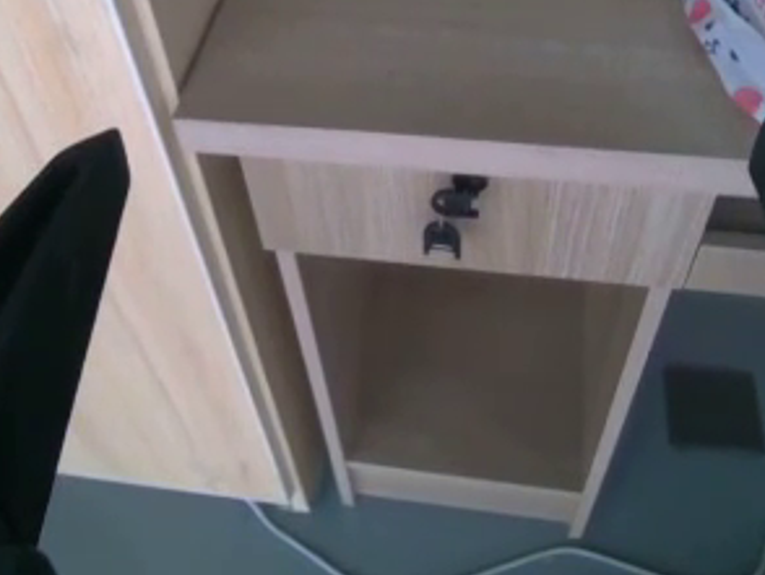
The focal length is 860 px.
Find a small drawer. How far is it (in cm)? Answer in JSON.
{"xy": [555, 227], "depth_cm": 49.0}
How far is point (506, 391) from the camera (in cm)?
90.1
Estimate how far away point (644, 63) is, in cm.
46.1
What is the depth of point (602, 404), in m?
0.733
